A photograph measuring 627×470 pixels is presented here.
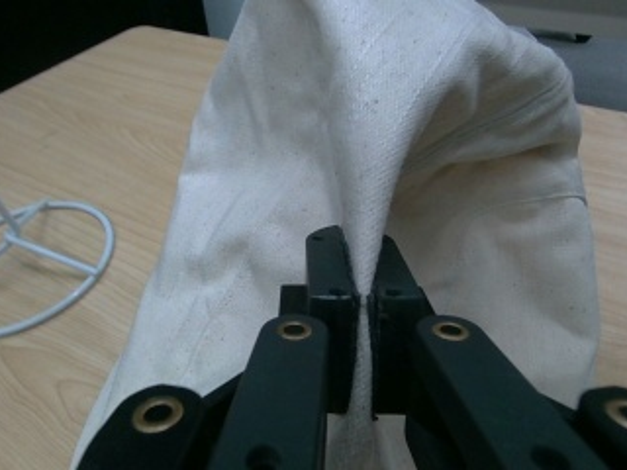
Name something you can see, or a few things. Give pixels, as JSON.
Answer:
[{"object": "cream hat", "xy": [404, 147]}]

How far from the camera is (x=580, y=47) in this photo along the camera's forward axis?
168.4cm

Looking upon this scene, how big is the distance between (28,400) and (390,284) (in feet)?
0.869

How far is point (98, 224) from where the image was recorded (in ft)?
1.157

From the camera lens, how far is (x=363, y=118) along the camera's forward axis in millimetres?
96

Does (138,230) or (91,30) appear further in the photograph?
(91,30)

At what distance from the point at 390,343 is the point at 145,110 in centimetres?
47.9

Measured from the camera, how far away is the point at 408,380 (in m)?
0.079

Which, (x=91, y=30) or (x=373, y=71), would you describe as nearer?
(x=373, y=71)

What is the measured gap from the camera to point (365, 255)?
0.296 ft

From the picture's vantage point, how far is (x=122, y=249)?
1.087ft

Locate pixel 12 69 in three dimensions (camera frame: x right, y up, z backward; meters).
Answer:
(-0.787, 0.434, -1.097)

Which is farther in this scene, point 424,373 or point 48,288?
point 48,288

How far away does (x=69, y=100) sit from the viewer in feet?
1.676

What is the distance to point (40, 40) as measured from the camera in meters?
1.124

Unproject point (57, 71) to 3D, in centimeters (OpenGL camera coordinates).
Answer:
(-34.8, 22.3, -57.2)

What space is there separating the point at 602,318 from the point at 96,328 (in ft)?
1.067

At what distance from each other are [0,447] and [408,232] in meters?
0.251
